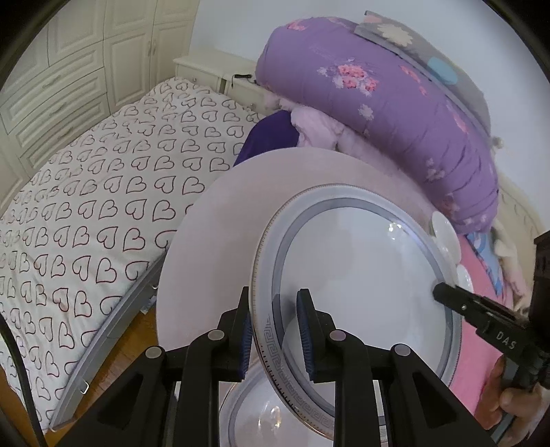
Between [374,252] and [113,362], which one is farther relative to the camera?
[113,362]

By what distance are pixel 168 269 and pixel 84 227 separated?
26.85 inches

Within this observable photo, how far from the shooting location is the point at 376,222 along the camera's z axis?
178 mm

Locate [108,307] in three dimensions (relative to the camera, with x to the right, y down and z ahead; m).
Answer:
(-0.567, 0.234, 0.571)

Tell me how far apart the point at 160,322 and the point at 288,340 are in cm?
20.7

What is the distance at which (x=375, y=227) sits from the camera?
0.177 meters

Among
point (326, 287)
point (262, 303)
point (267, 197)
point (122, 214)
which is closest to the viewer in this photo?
point (262, 303)

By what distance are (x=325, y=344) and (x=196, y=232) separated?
273 millimetres

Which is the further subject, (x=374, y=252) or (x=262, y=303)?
(x=374, y=252)

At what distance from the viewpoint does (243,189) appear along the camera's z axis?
1.194 ft

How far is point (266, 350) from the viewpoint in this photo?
0.096m

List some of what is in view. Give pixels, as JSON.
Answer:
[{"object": "round pink table", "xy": [220, 248]}]

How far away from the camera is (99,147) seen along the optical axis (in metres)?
0.764

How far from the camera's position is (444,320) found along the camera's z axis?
0.523 feet

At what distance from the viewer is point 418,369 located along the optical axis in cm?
5.3

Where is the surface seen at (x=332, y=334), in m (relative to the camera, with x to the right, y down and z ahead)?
(0.022, 0.036, 0.077)

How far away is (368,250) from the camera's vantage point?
0.565ft

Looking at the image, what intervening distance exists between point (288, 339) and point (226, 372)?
0.160 ft
